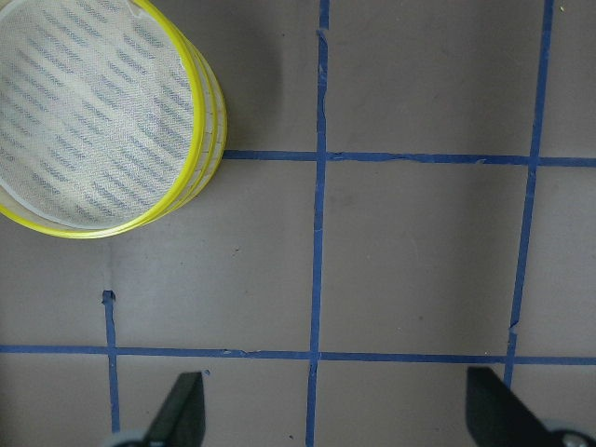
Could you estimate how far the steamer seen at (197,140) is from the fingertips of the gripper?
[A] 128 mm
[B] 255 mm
[B]
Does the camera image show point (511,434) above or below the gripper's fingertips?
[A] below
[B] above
[A]
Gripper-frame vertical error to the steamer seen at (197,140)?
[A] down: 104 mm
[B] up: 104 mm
[B]
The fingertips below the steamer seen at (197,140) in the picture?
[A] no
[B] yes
[B]
